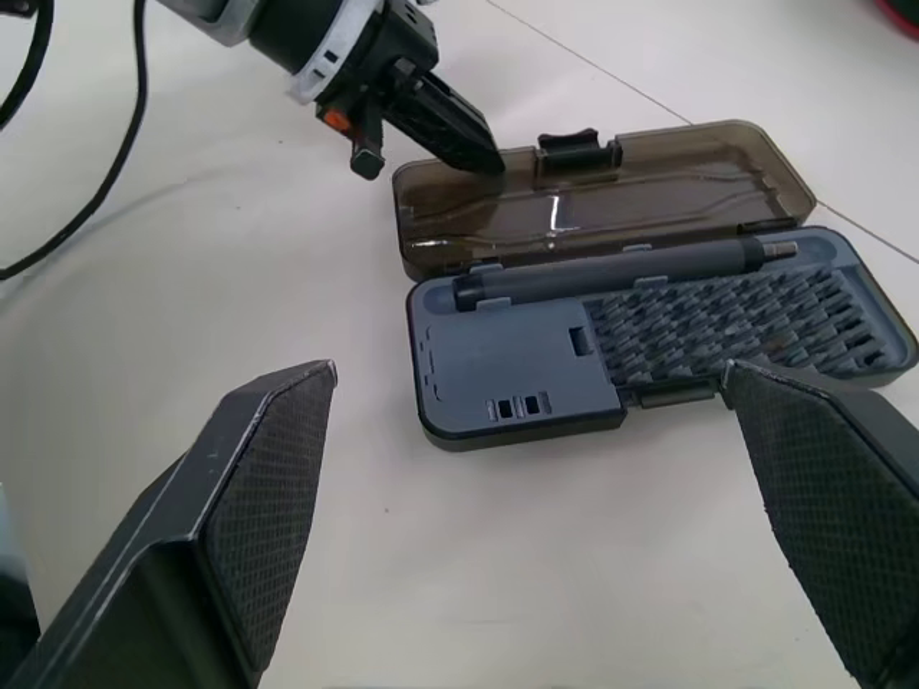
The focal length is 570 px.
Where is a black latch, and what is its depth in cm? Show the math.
Pixel: (576, 151)
Edges: (539, 153), (620, 147)
Apparent size = √((620 - 539)² + (153 - 147)²) = 81 px
Actual size ≈ 4.5 cm
Depth = focal length × actual size / apparent size = 570 × 4.5 / 81 = 31.7 cm
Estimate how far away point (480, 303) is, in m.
0.252
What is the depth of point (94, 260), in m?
0.303
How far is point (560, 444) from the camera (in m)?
0.230
